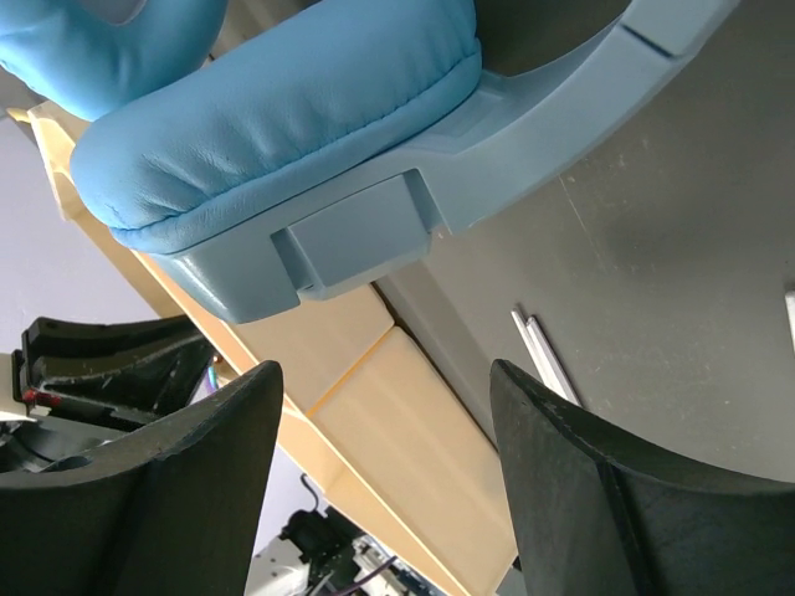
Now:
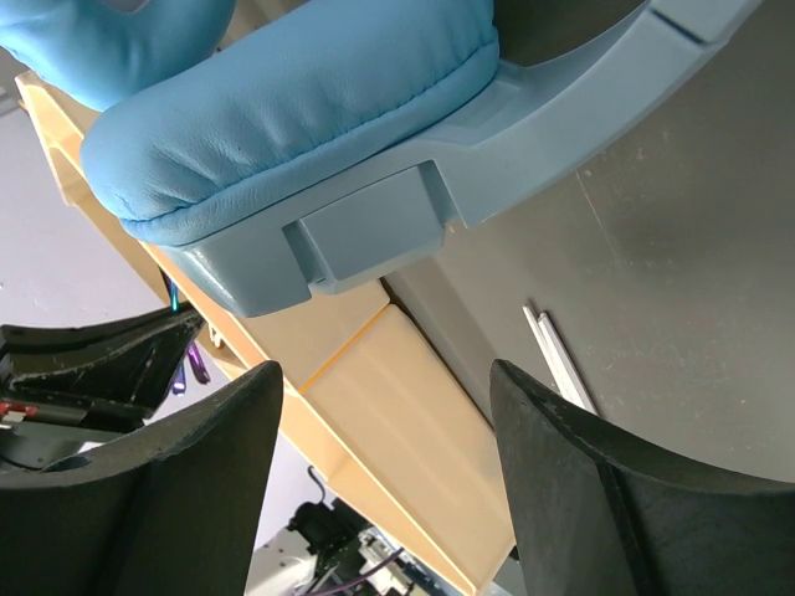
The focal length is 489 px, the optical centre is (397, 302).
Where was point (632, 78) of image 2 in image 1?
[607, 90]
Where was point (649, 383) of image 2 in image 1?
[635, 385]
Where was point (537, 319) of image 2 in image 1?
[525, 324]
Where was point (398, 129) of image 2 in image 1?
[382, 139]
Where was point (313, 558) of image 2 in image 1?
[306, 566]
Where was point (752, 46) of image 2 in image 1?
[724, 58]
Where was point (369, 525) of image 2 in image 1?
[363, 533]
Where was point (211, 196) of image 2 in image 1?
[200, 205]
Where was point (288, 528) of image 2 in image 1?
[281, 537]
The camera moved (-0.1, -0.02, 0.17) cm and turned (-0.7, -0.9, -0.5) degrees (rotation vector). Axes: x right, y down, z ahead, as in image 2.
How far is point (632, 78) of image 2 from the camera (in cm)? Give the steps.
Same point in image 1: (607, 90)
Lens distortion: small
With the camera's turn undone = (607, 90) rotated by (0.7, 0.9, 0.5) degrees = (619, 83)
Shift in x = 619 - 632 = -13 px
Pixels from centre = 619 - 397 = 222 px
Depth = (focal length * move right - pixels from centre * move ahead) / shift = (489 * (-0.1) - 222 * 0.17) / (-13) = (-48.9 - 37.74) / (-13) = -86.64 / (-13) = 6.7 cm
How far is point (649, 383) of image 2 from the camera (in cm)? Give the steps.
Same point in image 1: (635, 385)
Lens distortion: small
With the camera's turn undone = (635, 385) rotated by (0.7, 0.9, 0.5) degrees = (643, 382)
Shift in x = 643 - 649 = -6 px, too small to triangulate
Depth by eye: about 16.9 cm
